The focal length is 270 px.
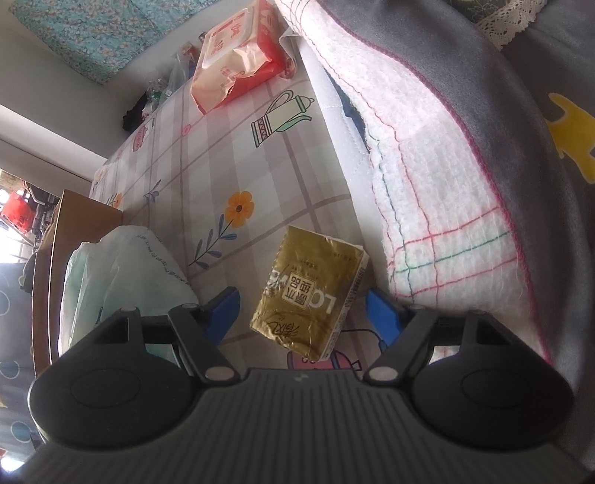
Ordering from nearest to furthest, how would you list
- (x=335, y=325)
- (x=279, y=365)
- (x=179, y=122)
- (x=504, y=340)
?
(x=504, y=340) < (x=335, y=325) < (x=279, y=365) < (x=179, y=122)

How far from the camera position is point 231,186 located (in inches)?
11.22

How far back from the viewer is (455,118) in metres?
0.108

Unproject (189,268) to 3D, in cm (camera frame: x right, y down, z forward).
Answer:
(-12.4, 4.5, 28.7)

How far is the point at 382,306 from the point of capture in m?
0.119

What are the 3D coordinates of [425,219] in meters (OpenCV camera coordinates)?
(0.058, -0.004, 0.121)

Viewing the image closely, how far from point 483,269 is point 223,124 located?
1.074 ft

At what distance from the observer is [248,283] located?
23.9 cm

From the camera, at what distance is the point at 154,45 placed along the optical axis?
54.84 inches

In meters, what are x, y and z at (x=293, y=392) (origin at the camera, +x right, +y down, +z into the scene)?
(-0.002, 0.033, 0.048)

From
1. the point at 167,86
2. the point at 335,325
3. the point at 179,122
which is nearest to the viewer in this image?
the point at 335,325

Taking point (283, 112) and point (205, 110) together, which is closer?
point (283, 112)

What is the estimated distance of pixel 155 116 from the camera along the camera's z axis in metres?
0.476

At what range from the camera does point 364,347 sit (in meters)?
0.176

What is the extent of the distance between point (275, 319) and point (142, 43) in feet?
6.648

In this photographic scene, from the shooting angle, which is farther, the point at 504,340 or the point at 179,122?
the point at 179,122

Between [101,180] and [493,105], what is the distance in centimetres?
77.2

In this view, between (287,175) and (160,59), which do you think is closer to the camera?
(287,175)

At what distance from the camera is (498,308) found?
92 mm

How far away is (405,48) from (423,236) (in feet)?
0.347

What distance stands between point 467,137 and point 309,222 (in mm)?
141

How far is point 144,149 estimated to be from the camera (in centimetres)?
45.6

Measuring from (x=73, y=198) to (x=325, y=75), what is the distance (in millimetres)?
418
